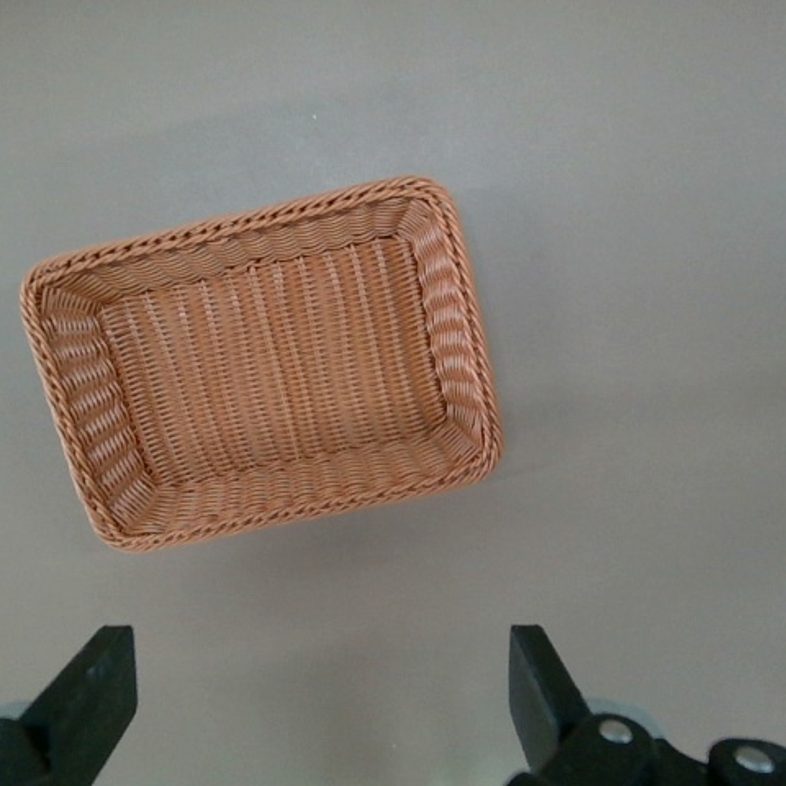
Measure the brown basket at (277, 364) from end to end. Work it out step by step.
Actual size ~ 34.2 cm
Edges: (54, 417), (478, 320)
Size in the image = sqrt((478 - 54)**2 + (417 - 320)**2) = 435 px
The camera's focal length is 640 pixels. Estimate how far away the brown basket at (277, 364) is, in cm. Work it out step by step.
Distance from the camera = focal length * actual size / size in the image = 640 * 34.2 / 435 = 50.3 cm
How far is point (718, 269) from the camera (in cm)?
53.9
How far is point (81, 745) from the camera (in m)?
0.123
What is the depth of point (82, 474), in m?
0.511
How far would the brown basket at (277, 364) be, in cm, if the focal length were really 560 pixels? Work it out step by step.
Distance from the camera = focal length * actual size / size in the image = 560 * 34.2 / 435 = 44.0 cm
